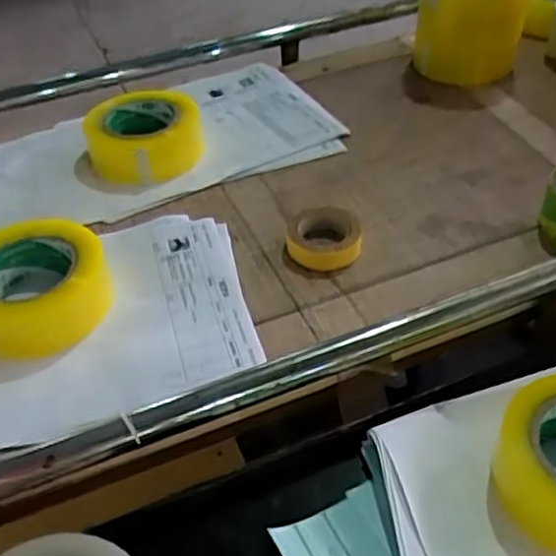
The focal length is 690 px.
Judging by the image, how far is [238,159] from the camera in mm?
779

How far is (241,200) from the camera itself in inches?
28.85

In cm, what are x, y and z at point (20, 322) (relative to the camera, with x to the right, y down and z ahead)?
(-21.7, 3.7, 58.0)

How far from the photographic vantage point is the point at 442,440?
0.53 meters

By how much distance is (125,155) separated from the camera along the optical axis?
2.511 ft

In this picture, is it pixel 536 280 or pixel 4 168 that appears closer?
pixel 536 280

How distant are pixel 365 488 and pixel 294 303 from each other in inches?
6.80

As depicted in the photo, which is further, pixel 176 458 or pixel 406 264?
pixel 406 264

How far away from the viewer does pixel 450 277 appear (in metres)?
0.64

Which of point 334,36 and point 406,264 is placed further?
point 334,36

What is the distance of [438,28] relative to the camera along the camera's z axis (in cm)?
87.0

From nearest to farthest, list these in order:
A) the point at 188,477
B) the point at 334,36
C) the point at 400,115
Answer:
the point at 188,477 → the point at 400,115 → the point at 334,36

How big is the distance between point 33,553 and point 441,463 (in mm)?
285

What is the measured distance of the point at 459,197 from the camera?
0.71 metres

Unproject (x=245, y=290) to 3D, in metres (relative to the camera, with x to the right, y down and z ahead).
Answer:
(-0.030, 0.011, 0.635)

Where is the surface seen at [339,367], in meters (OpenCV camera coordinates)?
(0.046, 0.067, 0.527)

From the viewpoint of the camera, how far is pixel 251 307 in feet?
2.01

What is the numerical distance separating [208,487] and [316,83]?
1.897 feet

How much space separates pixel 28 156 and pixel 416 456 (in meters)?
0.56

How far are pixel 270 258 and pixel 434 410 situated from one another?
0.21 meters

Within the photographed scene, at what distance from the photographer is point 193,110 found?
0.75 metres

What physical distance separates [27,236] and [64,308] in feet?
0.30

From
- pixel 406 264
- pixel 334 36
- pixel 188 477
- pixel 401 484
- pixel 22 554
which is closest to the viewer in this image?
pixel 22 554
